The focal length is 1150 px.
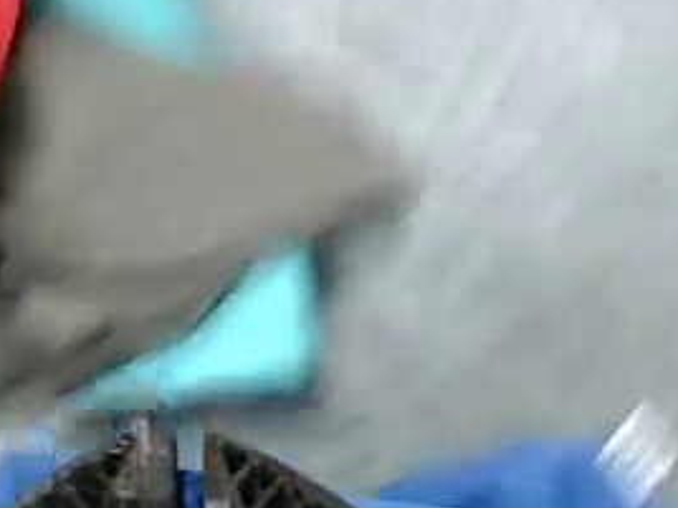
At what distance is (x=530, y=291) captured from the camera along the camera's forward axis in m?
0.261

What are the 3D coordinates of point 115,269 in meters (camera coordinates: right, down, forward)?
(-0.045, 0.003, 0.227)

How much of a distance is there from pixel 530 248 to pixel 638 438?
0.157 ft

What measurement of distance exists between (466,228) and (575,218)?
24 mm

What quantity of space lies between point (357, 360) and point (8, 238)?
0.267 feet

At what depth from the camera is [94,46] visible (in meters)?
0.241

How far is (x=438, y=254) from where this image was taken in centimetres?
26.0

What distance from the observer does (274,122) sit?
0.813ft

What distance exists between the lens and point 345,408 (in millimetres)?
256

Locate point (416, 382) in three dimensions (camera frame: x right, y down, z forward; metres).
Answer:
(0.017, 0.029, 0.258)

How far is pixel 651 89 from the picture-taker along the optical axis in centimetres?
26.7

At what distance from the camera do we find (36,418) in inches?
9.72

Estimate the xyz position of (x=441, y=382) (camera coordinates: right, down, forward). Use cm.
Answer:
(2.3, 2.9, 25.8)

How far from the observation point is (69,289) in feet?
0.742

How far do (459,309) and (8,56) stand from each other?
0.112 m

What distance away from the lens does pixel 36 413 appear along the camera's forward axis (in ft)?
0.803

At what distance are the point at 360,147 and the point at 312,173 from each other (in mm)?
15

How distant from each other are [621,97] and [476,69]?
33 mm
